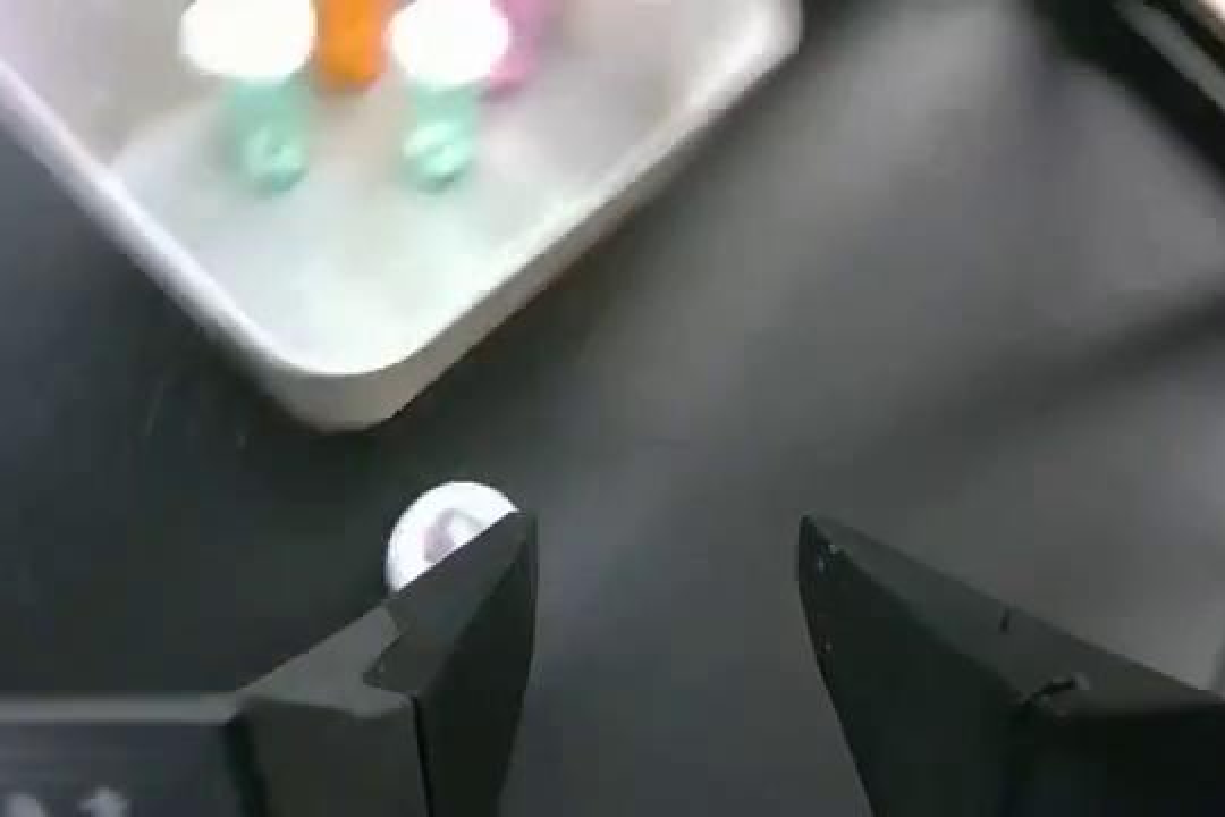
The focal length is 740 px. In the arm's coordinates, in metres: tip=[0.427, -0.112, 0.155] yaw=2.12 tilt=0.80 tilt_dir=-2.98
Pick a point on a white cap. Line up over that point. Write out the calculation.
White cap: pixel (248, 37)
Where the gripper would land: (476, 631)
Offset right in the image ≈ -0.087 m
Offset up in the image ≈ 0.148 m
Image right, in the arm's axes = (cos(yaw), sin(yaw)) = (cos(2.12), sin(2.12)) = (-0.522, 0.853)
Image up, in the arm's axes = (-sin(yaw), cos(yaw)) = (-0.853, -0.522)
Move = offset right × image right + offset up × image up = -0.087 × (-0.522, 0.853) + 0.148 × (-0.853, -0.522) = (-0.081, -0.151) m
Goal = tip + move = (0.427, -0.112) + (-0.081, -0.151) = (0.346, -0.263) m
Length of the move = √((-0.081)² + (-0.151)²) = 0.171 m
Lined up to begin with (within 0.02 m)? 0.171 ≥ 0.02, so no
